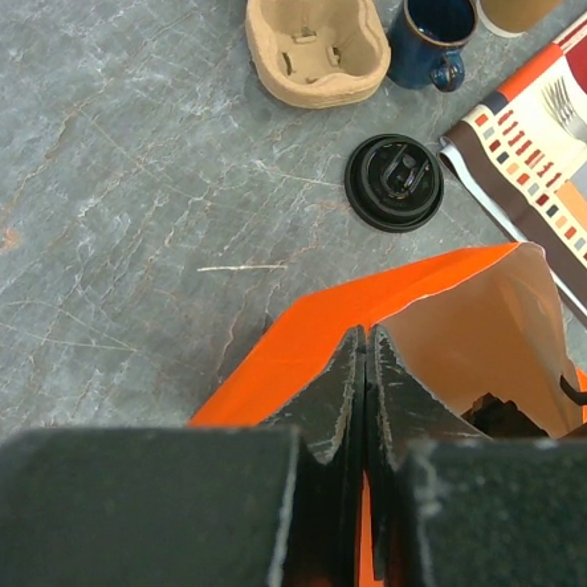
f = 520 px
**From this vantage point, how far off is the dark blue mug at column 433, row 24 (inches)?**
Around 17.8 in.

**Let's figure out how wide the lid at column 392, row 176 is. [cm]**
Around 8.8 cm, I'd say.

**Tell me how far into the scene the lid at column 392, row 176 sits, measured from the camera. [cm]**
Maybe 44.6 cm.

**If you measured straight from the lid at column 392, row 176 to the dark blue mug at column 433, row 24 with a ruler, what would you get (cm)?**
14.0 cm or so.

